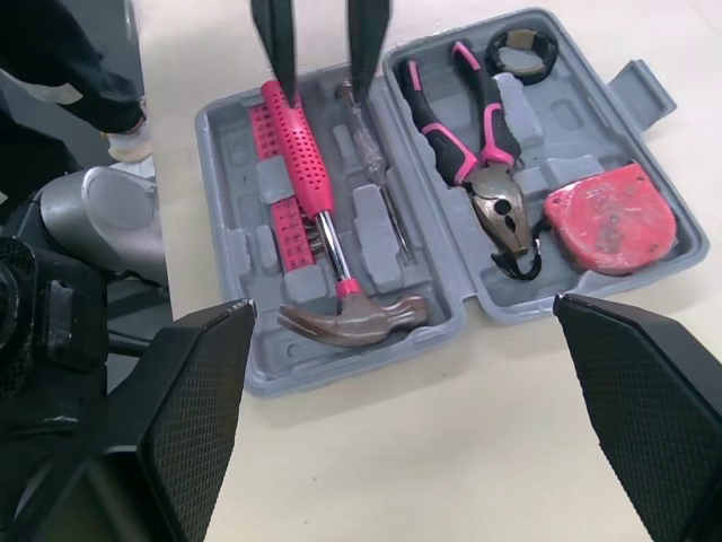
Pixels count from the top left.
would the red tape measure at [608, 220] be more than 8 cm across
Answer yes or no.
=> No
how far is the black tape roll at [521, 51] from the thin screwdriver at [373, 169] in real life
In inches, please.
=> About 5.3 in apart.
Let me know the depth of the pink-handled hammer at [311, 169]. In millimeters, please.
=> Roughly 250 mm from the viewpoint.
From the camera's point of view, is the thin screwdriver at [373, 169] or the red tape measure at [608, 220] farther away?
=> Looks like the thin screwdriver.
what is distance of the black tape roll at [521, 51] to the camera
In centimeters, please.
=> Approximately 28.8 cm.
